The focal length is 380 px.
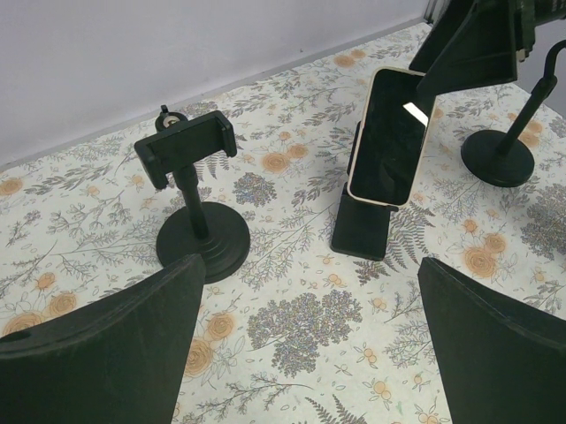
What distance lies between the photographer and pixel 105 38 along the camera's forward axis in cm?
52.1

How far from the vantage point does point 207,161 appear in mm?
566

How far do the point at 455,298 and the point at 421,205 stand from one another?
44.2 cm

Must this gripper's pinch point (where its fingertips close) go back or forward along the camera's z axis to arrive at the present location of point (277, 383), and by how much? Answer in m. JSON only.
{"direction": "forward", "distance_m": 0.241}

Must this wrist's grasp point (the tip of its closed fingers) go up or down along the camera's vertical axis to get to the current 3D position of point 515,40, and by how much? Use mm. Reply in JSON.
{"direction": "up", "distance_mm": 164}

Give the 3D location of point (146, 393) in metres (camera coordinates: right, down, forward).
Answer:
(-0.036, 0.048, 0.103)

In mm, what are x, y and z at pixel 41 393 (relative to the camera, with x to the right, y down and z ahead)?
(-40, 30, 66)

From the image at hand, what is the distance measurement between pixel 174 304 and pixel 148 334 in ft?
0.061

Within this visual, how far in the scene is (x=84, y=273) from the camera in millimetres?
463

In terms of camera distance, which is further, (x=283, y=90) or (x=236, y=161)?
(x=283, y=90)

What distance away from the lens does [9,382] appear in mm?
59

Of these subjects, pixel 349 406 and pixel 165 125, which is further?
pixel 349 406

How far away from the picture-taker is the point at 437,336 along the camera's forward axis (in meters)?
0.123

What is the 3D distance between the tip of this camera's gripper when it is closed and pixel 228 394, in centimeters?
29.5

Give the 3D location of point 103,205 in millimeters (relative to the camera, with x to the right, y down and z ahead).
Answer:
(-232, -9, 519)

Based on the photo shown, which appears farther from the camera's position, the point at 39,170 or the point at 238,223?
the point at 39,170

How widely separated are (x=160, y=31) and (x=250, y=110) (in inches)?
6.65

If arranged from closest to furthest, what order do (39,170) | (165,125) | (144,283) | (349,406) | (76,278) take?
(144,283)
(165,125)
(349,406)
(76,278)
(39,170)

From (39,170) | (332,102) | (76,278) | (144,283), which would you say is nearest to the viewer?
(144,283)

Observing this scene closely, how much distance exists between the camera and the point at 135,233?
49.4cm

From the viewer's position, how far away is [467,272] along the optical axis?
1.520 ft

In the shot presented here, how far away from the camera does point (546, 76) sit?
0.442 metres

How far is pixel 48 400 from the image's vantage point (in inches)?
2.65

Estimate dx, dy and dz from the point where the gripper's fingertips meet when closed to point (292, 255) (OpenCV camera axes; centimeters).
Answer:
(0.1, 3.4, 32.8)

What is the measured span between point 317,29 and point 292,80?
0.414ft

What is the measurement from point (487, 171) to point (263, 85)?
39.7 cm

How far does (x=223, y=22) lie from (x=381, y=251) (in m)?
0.424
